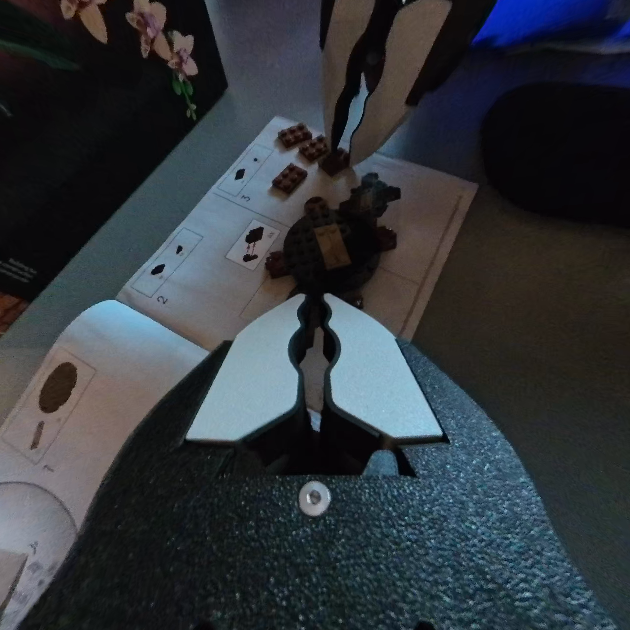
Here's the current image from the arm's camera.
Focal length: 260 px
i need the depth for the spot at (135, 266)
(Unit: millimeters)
Estimated at 178 mm.
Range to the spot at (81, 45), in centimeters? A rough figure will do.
Somewhere near 14 cm.
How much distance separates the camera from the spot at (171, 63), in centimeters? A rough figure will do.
Estimated at 19 cm.
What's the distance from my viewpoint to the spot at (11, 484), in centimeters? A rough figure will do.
Close to 13 cm.
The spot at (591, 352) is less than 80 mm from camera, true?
No.
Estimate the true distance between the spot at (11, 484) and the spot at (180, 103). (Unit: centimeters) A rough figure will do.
I'd say 26 cm.
